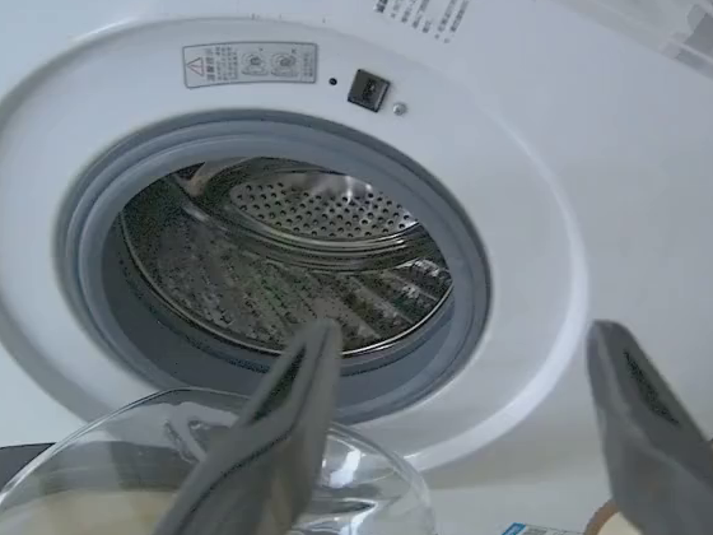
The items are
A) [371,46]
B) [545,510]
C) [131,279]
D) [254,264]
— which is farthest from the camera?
[254,264]

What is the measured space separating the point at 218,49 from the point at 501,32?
0.164m

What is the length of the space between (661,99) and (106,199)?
37.8cm

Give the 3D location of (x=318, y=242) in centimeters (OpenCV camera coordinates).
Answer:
(-5.4, -3.7, 97.3)

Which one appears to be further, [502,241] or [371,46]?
[502,241]

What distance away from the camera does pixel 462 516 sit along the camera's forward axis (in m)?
0.709

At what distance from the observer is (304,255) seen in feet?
3.184

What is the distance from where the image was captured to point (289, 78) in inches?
15.75

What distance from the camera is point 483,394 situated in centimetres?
58.2

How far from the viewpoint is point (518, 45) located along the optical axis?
1.156ft

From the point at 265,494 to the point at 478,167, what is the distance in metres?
0.373

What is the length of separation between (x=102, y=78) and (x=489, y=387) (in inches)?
15.50

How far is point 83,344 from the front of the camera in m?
0.581

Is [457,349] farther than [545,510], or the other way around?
[545,510]

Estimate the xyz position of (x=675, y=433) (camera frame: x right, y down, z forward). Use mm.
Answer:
(44, 23, 80)

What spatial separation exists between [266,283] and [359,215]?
0.552ft

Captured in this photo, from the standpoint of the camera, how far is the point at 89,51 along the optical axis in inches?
15.67

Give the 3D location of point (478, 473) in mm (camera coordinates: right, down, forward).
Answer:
(127, 217, 642)

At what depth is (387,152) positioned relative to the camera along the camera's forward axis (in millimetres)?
431

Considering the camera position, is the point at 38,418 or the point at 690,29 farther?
the point at 38,418

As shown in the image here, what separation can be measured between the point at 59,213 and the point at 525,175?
0.336 metres

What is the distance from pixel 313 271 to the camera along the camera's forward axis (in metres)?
0.938

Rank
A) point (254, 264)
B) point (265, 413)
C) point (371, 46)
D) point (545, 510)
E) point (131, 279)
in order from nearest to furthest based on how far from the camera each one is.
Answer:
point (265, 413), point (371, 46), point (131, 279), point (545, 510), point (254, 264)
